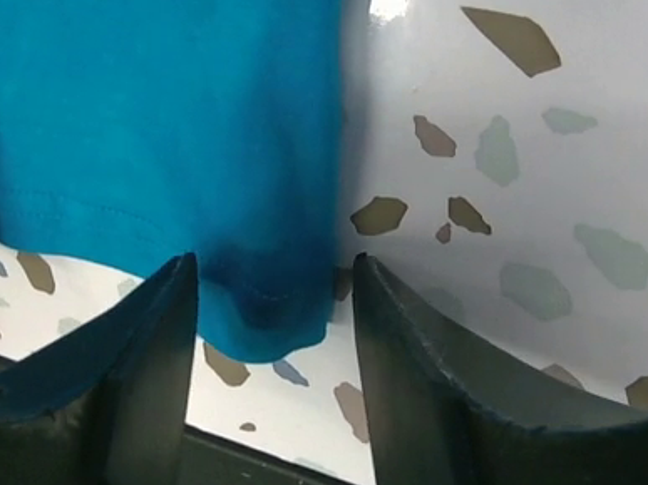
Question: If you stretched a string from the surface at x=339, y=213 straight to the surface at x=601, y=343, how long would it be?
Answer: 6.0 centimeters

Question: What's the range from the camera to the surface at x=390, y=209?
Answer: 14.1 centimeters

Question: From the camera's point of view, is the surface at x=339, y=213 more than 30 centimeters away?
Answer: No

